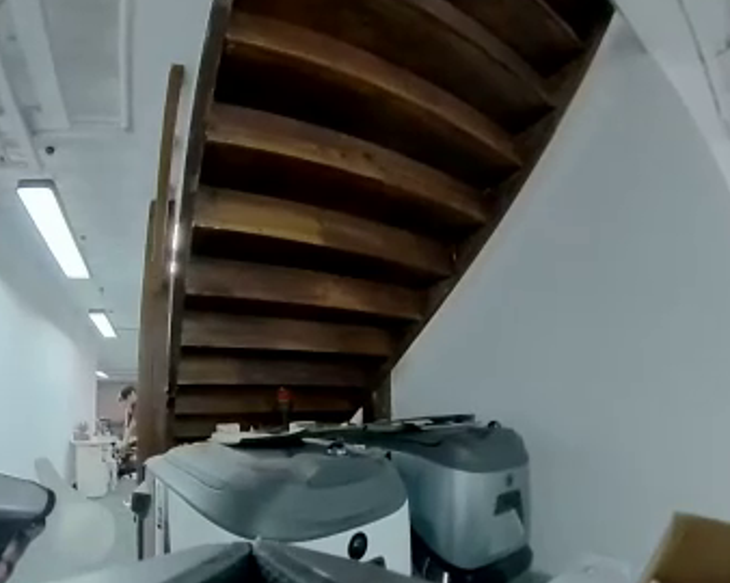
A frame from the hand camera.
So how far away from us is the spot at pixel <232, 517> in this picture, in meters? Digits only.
0.40

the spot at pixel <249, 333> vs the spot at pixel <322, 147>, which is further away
spot at pixel <249, 333>

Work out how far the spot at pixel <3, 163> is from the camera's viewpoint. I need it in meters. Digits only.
0.95

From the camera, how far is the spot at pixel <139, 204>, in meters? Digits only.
1.96

